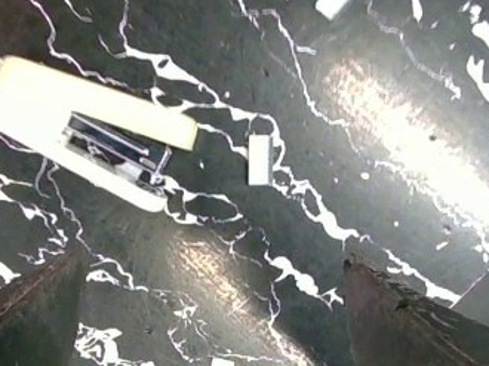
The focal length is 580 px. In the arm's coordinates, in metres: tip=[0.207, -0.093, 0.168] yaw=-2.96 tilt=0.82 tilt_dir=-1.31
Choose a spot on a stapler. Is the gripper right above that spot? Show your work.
Stapler: pixel (107, 135)
Spot straight below the gripper: (236, 214)
Error right in the image ≈ -0.066 m
Error up in the image ≈ 0.041 m
Image right, in the arm's axes = (cos(yaw), sin(yaw)) = (cos(-2.96), sin(-2.96)) = (-0.984, -0.181)
Image up, in the arm's axes = (-sin(yaw), cos(yaw)) = (0.181, -0.984)
Move = error right × image right + error up × image up = -0.066 × (-0.984, -0.181) + 0.041 × (0.181, -0.984) = (0.072, -0.028) m
Target = tip + move = (0.207, -0.093) + (0.072, -0.028) = (0.279, -0.121) m
Distance to move = √(0.072² + (-0.028)²) = 0.077 m
Lined up (within 0.02 m)? 0.077 ≥ 0.02, so no
